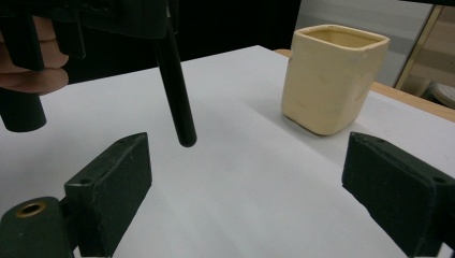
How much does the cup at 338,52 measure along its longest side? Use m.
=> Around 0.136 meters
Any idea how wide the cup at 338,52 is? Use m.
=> Around 0.096 meters
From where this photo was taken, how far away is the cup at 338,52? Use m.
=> Around 0.224 meters
